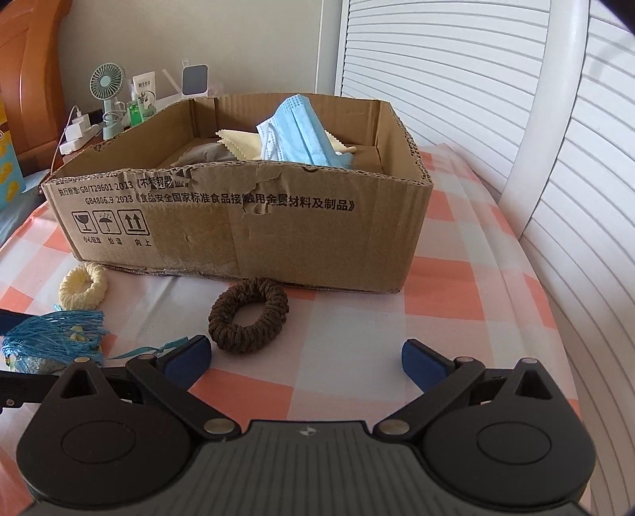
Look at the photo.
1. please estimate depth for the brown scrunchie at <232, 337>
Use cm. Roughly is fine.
15 centimetres.
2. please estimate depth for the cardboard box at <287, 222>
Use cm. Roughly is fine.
15 centimetres.
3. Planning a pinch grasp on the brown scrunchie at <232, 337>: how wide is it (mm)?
About 48 millimetres across.
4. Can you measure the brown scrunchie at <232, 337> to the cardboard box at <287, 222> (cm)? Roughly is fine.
It's about 6 centimetres.
